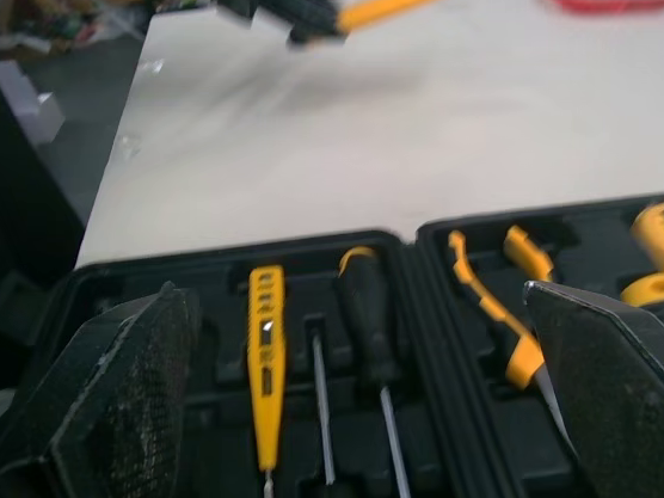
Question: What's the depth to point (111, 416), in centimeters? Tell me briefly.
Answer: The range from the camera to point (111, 416) is 5.9 centimeters.

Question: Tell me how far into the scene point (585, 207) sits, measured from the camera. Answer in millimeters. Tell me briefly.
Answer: The estimated depth of point (585, 207) from the camera is 269 millimeters.

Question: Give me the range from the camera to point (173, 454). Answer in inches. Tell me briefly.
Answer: From where the picture was taken, point (173, 454) is about 3.1 inches away.

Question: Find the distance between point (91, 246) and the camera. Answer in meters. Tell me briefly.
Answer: Point (91, 246) is at a depth of 0.318 meters.

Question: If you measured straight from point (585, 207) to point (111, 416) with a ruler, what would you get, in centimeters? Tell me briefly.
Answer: distance from point (585, 207) to point (111, 416) is roughly 27.7 centimeters

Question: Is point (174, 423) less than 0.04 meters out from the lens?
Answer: no

